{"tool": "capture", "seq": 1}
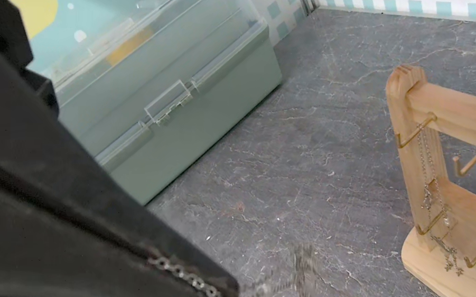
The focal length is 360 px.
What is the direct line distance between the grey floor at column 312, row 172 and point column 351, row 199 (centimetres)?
The grey floor at column 312, row 172 and point column 351, row 199 sit about 8.2 cm from each other.

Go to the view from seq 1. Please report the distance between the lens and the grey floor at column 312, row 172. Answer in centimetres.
The grey floor at column 312, row 172 lies at roughly 48.8 cm from the camera.

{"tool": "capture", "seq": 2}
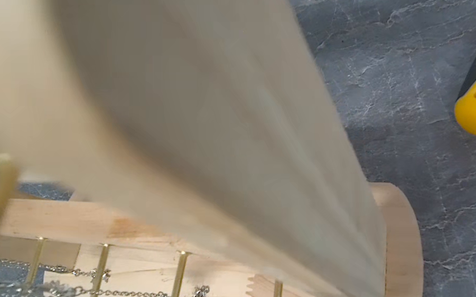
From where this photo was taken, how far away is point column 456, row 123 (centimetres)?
Looking through the camera, point column 456, row 123 is about 19.2 cm away.

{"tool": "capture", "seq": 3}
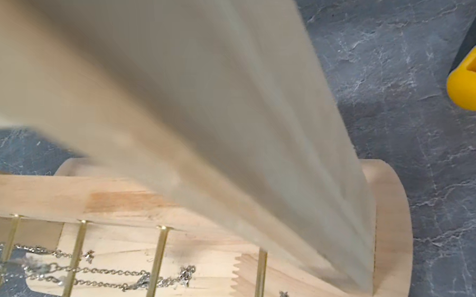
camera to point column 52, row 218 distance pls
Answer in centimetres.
The estimated depth of point column 52, row 218 from the camera is 16.0 cm.

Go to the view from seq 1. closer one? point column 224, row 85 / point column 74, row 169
Between point column 224, row 85 and point column 74, row 169, the one that comes first in depth is point column 74, row 169.

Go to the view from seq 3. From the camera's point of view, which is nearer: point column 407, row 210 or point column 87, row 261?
Comparing how far point column 407, row 210 and point column 87, row 261 are from the camera, the nearer is point column 407, row 210.

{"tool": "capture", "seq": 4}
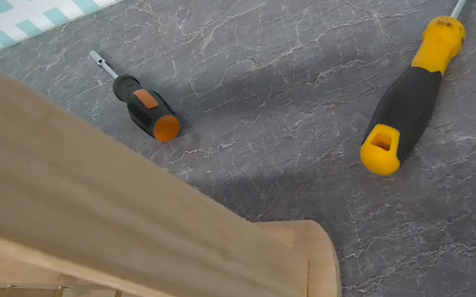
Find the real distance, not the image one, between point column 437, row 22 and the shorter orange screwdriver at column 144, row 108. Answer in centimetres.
The vector from point column 437, row 22 to the shorter orange screwdriver at column 144, row 108 has a length of 23.8 cm.

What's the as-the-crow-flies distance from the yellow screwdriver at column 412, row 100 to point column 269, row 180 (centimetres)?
In the real scene, the yellow screwdriver at column 412, row 100 and point column 269, row 180 are separated by 11.3 cm, point to point.

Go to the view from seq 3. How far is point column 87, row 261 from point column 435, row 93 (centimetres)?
A string stretched from point column 87, row 261 to point column 435, row 93 would measure 24.0 cm.

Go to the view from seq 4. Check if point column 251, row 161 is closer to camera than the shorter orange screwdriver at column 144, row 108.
Yes

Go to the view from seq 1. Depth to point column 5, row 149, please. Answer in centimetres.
Point column 5, row 149 has a depth from the camera of 6.8 cm.

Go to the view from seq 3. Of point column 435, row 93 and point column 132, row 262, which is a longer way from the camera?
Comparing how far point column 435, row 93 and point column 132, row 262 are from the camera, the farther is point column 132, row 262.

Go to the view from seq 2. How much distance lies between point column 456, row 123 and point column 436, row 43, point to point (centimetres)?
The distance of point column 456, row 123 from point column 436, row 43 is about 5.6 cm.

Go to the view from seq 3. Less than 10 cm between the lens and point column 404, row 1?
No

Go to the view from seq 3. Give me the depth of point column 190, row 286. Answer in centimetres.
The distance from the camera to point column 190, row 286 is 20.8 cm.

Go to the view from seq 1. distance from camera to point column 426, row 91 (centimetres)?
The distance from the camera to point column 426, row 91 is 21.5 cm.

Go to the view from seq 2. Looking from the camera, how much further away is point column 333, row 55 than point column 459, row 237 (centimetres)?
Along the optical axis, point column 333, row 55 is offset behind point column 459, row 237 by 8.2 cm.

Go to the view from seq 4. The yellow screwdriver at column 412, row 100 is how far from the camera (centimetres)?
The distance between the lens and the yellow screwdriver at column 412, row 100 is 20.9 cm.

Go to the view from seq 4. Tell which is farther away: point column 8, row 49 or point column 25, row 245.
Measured from the camera, the farther of point column 8, row 49 and point column 25, row 245 is point column 8, row 49.

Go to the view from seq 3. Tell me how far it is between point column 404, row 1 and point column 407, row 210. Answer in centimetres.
Going straight from point column 404, row 1 to point column 407, row 210 covers 13.3 cm.

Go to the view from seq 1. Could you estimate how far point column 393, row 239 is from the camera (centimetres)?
The distance from the camera to point column 393, row 239 comes out to 35.6 cm.

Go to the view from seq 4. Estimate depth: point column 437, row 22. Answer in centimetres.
The picture puts point column 437, row 22 at a depth of 23.1 cm.

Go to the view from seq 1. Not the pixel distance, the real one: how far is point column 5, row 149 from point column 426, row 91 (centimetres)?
The actual distance between point column 5, row 149 and point column 426, row 91 is close to 22.1 cm.

